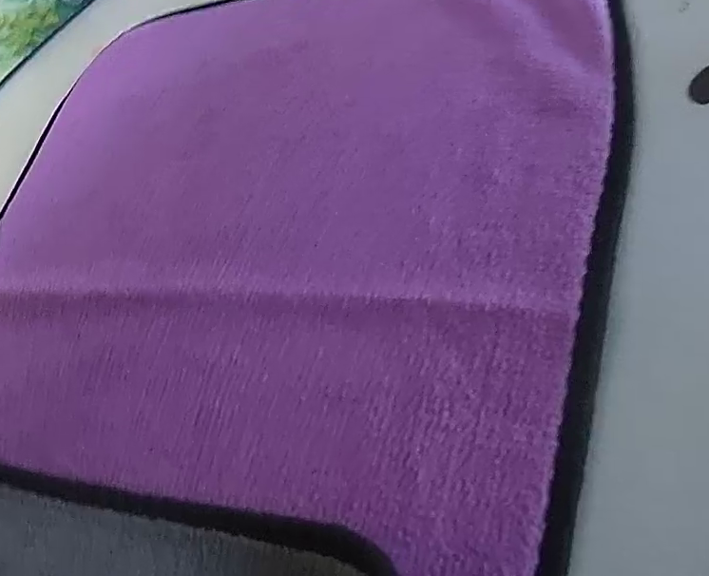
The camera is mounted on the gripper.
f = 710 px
The depth of the surface at (x=655, y=60) is 24.4 cm.
Along the camera's viewing axis, the surface at (x=512, y=482) is 17.5 cm out.
Seen from the camera, the surface at (x=275, y=483) lies at a depth of 19.9 cm.
The surface at (x=512, y=482) lies at a distance from the surface at (x=375, y=31) of about 20.6 cm.
Ranking the surface at (x=73, y=412) and the surface at (x=101, y=66) by depth, the farther comes out as the surface at (x=101, y=66).
The Euclidean distance from the surface at (x=105, y=273) to the surface at (x=655, y=60) measures 22.8 cm.
The range from the camera to the surface at (x=105, y=273) is 27.6 cm.
